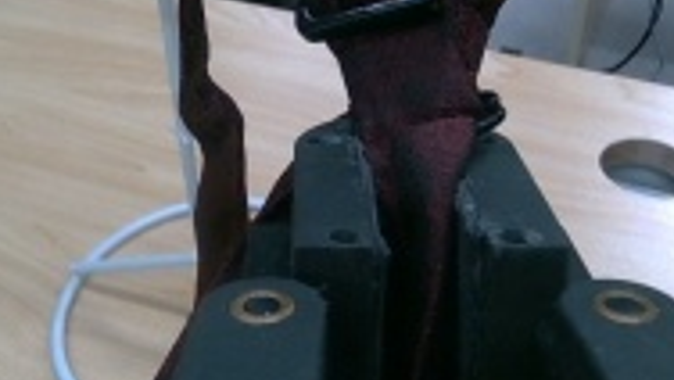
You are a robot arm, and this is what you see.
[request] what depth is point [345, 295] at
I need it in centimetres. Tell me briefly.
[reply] Looks like 7.8cm.
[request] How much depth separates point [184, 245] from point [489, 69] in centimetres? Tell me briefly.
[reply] I'd say 11.0cm.
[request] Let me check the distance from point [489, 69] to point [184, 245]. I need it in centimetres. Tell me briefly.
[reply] Somewhere around 22.4cm.
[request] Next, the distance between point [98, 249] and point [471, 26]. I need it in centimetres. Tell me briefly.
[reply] ~29.8cm
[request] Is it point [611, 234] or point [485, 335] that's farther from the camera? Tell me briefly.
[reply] Point [611, 234] lies farther out.
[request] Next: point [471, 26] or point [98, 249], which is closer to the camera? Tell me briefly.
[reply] That would be point [471, 26].
